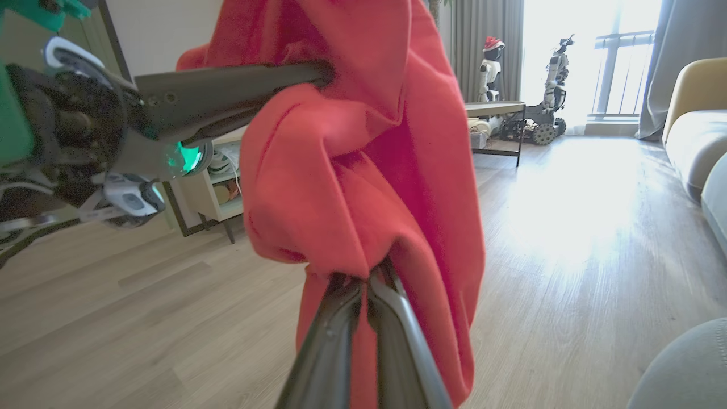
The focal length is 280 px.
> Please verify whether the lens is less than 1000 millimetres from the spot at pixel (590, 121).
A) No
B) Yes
A
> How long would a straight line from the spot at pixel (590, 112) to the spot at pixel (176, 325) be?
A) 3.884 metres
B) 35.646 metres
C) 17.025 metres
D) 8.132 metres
A
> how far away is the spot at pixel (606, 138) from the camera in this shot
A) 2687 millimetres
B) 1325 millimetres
A
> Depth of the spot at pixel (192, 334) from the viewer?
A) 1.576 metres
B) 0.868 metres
B
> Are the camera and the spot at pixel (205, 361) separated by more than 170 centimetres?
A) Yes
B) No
B
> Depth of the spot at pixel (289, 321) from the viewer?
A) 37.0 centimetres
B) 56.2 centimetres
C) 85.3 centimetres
C
